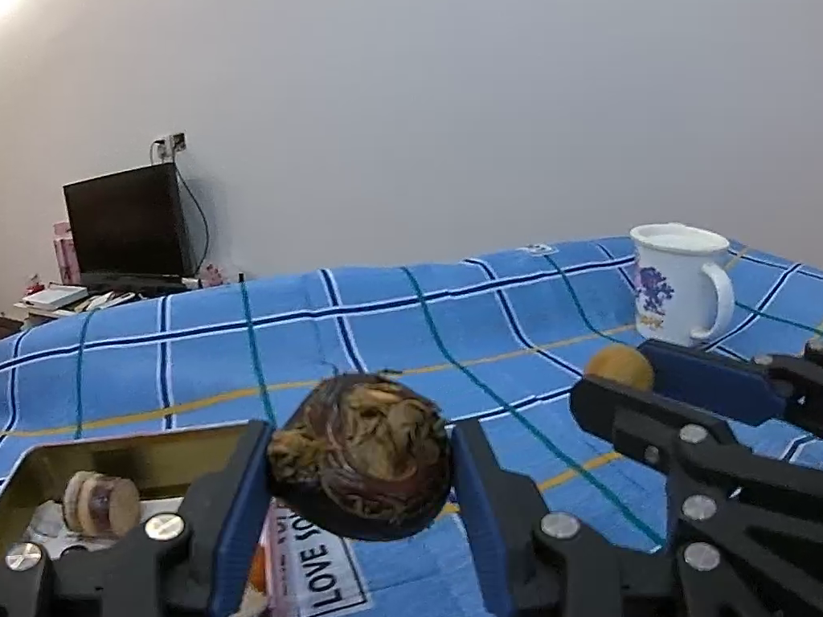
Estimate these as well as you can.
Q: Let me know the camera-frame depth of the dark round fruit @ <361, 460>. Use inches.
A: 4.0 inches
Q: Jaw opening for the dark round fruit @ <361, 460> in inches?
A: 1.6 inches
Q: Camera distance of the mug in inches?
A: 14.2 inches
